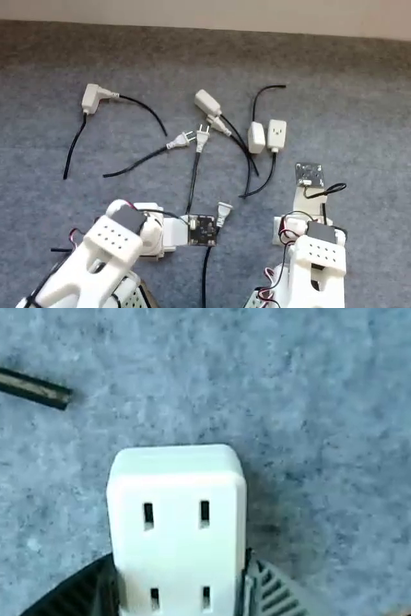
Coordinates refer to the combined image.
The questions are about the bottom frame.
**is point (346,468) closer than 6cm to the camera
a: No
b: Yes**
a: No

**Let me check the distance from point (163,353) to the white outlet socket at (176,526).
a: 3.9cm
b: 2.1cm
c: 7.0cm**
a: 3.9cm

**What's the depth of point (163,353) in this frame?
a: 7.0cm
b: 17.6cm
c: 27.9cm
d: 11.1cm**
d: 11.1cm

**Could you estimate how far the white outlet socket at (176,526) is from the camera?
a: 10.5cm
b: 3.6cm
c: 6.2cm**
a: 10.5cm

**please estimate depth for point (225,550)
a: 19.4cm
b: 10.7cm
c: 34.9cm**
b: 10.7cm

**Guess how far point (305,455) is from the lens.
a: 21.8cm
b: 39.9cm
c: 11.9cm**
c: 11.9cm

